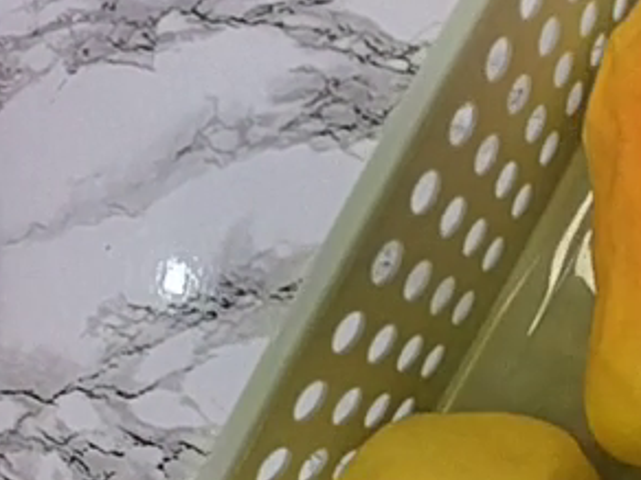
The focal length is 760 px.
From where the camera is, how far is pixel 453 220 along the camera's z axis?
154 millimetres

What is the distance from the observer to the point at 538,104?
0.529 feet

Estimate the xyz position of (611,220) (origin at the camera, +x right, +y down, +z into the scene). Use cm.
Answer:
(6.1, -0.5, 15.2)

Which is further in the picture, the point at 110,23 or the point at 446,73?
the point at 110,23

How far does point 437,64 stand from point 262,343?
0.122 meters

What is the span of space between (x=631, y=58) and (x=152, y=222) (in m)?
0.167

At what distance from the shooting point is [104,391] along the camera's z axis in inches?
9.81

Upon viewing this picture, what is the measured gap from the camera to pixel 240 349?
230mm

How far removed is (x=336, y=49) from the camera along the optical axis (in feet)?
0.792

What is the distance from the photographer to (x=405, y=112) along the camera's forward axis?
0.426 ft

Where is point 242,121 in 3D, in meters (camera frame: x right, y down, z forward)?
(-0.026, -0.040, 0.251)

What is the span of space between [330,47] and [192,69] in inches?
2.16

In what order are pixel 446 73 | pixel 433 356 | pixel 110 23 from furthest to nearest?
pixel 110 23 → pixel 433 356 → pixel 446 73

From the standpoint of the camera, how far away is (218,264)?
241 millimetres

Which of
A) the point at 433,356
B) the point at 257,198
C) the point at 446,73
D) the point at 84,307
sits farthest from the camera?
the point at 84,307

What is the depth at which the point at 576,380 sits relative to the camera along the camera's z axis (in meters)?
0.182

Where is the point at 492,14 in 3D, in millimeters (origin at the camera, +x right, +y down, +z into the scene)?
(31, -41, 132)

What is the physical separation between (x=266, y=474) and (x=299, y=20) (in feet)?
0.535

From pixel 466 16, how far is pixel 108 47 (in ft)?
0.651

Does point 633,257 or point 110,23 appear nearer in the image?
point 633,257

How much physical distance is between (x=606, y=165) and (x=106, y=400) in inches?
7.04

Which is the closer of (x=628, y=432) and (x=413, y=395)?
(x=628, y=432)

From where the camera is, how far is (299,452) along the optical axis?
0.144m
